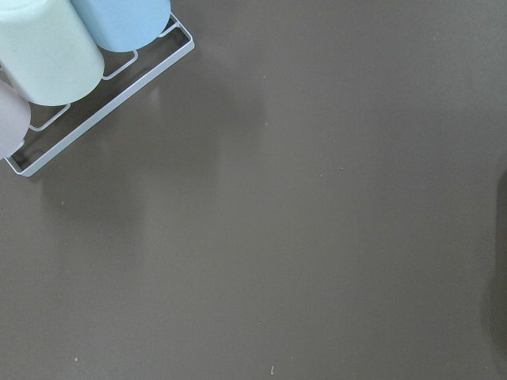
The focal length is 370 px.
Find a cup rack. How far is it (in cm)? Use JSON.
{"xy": [44, 142], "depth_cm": 38.5}
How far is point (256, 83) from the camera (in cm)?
39.2
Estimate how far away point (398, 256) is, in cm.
36.3
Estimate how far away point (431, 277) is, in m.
0.36
